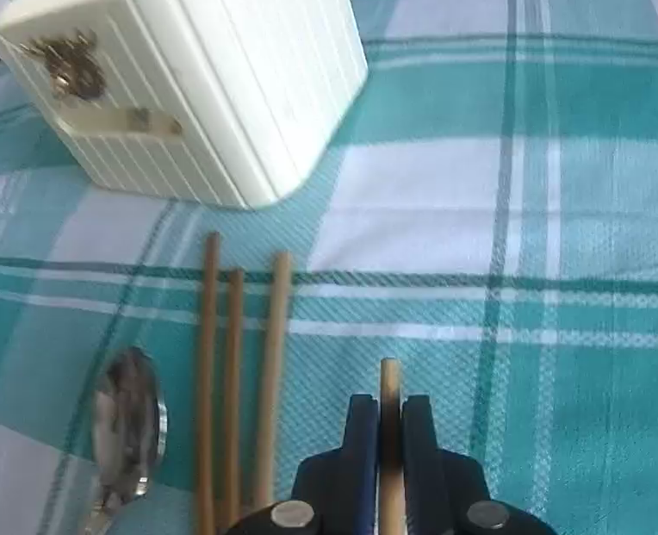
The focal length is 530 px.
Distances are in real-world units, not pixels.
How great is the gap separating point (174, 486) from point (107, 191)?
0.623 feet

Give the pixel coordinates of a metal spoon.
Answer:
[128,423]

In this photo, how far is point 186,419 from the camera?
20.3 cm

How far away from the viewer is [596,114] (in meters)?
0.230

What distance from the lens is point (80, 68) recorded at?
0.667 feet

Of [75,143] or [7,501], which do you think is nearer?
[7,501]

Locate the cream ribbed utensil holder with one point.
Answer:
(221,61)

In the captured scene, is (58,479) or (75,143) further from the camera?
(75,143)

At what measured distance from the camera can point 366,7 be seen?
1.122 feet

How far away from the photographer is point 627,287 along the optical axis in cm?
17.9

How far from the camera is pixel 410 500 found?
8.2 cm

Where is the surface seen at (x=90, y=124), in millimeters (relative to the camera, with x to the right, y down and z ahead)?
(-126, -74, 251)

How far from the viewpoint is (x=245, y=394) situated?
7.92 inches

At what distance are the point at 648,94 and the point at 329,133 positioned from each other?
0.170 meters

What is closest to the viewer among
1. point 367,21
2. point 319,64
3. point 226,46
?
point 226,46

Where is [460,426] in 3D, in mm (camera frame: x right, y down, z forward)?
(44, 55, 171)

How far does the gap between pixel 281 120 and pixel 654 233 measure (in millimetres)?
168

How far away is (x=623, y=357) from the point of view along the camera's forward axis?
0.165 meters

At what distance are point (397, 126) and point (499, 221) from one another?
3.19 inches
